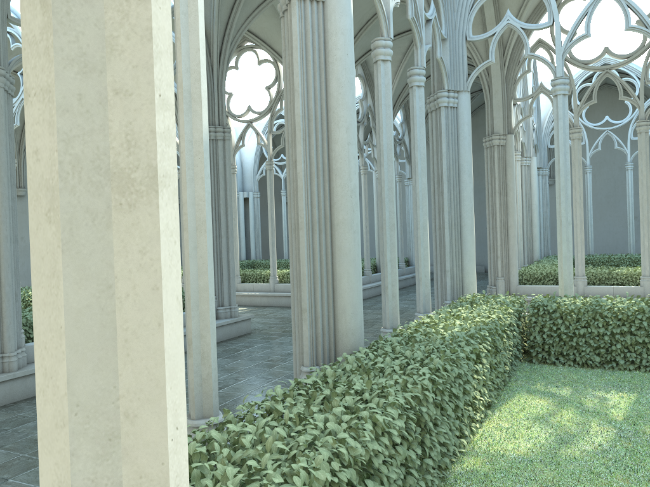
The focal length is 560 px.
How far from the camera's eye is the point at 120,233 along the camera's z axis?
66 centimetres

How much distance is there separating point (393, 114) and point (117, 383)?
1912 cm

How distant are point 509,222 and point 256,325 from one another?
20.3ft

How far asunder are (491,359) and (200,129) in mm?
3876

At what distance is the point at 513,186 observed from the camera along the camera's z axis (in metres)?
12.9

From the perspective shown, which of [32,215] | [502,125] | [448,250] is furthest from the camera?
[502,125]

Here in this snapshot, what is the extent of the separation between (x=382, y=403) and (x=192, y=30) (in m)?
2.46

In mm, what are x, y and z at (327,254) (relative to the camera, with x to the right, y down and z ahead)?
(24, 93, 4694)

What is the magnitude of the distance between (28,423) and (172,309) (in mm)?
6297

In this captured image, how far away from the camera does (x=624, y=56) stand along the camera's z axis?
11903 millimetres

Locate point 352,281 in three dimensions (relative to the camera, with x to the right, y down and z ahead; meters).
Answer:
(0.23, 0.32, 4.69)

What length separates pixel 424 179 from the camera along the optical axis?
7.48 m

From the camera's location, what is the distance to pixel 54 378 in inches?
25.2

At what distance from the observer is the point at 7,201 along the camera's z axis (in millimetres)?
6874

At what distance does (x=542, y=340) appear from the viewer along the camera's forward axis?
7.43 m

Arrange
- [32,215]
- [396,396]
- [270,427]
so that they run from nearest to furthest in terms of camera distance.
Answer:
1. [32,215]
2. [270,427]
3. [396,396]

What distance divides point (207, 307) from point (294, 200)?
1.60m

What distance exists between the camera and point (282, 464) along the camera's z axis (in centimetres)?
264

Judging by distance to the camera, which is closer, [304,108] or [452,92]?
[304,108]

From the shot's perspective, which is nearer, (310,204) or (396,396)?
(396,396)

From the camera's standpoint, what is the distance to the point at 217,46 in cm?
1076

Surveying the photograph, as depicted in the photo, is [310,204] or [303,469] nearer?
[303,469]

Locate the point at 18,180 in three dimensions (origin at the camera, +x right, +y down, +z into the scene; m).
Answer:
(-11.28, -2.32, 20.68)
